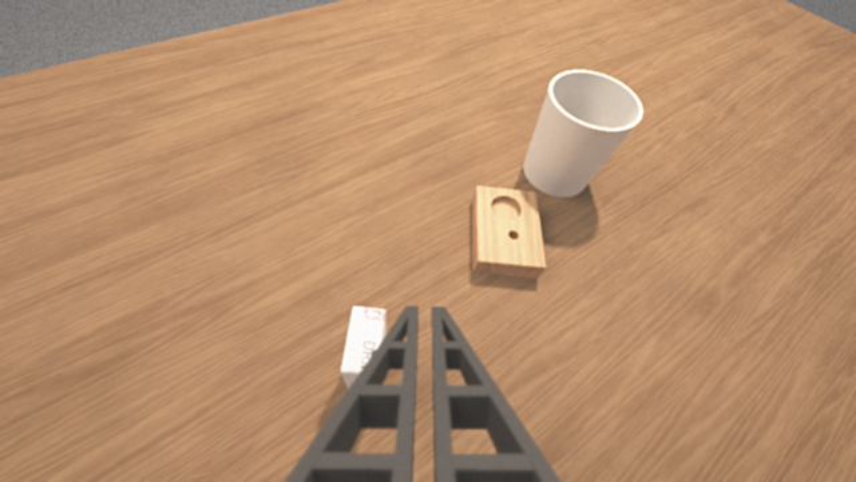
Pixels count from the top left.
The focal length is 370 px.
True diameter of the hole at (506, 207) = 2.3 cm
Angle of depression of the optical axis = 57 degrees
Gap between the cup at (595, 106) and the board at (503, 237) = 1.9 cm
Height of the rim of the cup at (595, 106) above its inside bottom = 7.2 cm
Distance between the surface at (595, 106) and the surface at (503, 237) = 13.5 cm
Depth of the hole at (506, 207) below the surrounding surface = 0.6 cm
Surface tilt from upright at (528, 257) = 90 degrees
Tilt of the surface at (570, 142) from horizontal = 86 degrees
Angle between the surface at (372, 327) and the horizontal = 0 degrees
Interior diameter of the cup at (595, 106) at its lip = 6.2 cm
